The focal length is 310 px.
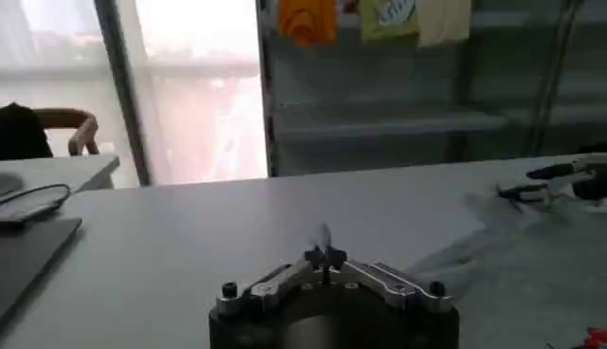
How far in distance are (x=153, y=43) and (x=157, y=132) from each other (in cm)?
43.3

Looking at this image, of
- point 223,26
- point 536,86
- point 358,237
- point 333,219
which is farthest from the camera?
point 223,26

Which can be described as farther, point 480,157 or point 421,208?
point 480,157

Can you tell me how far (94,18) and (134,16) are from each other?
0.604ft

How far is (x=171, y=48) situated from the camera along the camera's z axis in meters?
1.482

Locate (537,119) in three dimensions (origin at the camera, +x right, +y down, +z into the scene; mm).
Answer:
(834, -209, 1112)

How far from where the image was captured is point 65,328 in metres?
0.282

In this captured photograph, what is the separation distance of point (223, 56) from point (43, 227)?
1271 mm

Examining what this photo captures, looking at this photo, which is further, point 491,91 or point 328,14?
point 491,91

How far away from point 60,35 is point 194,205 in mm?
1518

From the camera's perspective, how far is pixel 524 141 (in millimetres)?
1171

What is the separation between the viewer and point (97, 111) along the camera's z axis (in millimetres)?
1581

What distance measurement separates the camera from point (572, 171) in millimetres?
457

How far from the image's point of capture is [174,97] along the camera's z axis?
157.0cm

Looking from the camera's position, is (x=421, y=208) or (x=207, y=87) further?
(x=207, y=87)

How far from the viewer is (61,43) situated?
144.6 centimetres

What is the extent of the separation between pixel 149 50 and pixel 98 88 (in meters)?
0.334

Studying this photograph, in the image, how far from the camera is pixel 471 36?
1.359 metres

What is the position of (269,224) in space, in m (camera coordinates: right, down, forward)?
(-0.048, 0.064, 0.433)

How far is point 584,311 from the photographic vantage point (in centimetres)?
28.5

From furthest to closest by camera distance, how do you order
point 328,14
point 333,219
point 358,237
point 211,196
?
point 328,14 > point 211,196 > point 333,219 > point 358,237

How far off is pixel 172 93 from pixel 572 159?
1573 mm

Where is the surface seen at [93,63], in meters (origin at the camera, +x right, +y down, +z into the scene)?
(-1.017, -0.555, 1.493)
